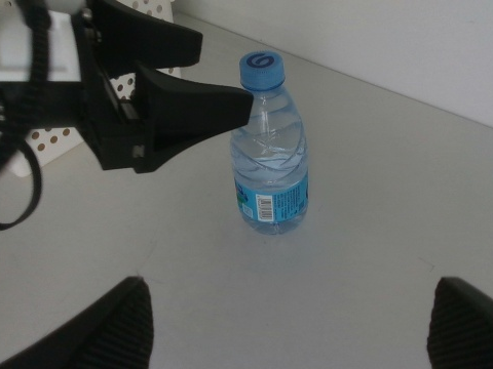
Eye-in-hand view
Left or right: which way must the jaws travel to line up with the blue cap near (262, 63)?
left

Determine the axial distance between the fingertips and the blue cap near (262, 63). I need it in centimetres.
24.0

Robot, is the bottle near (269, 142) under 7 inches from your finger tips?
no

